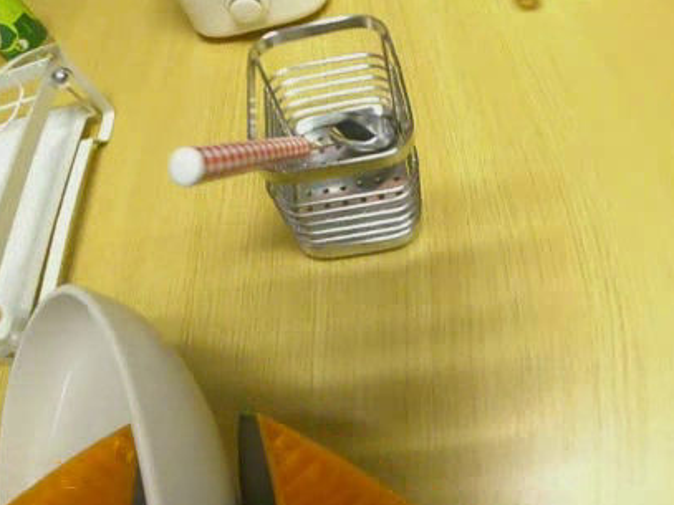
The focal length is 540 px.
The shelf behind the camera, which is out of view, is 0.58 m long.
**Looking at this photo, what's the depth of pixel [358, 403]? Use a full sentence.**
Looking through the camera, pixel [358, 403] is about 263 mm away.

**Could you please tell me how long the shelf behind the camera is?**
The shelf behind the camera is 0.58 m long.

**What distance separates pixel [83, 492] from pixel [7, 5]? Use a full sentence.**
distance from pixel [83, 492] to pixel [7, 5] is roughly 543 mm

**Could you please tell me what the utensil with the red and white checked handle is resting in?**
It is resting in a silver metal wire basket.

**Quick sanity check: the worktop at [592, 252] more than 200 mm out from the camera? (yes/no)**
Yes

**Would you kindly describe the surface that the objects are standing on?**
They are standing on a light yellowish surface with a wood-grain look.

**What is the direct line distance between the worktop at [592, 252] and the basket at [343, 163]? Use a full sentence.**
The vector from the worktop at [592, 252] to the basket at [343, 163] has a length of 150 mm.

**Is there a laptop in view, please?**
No, there isn't.

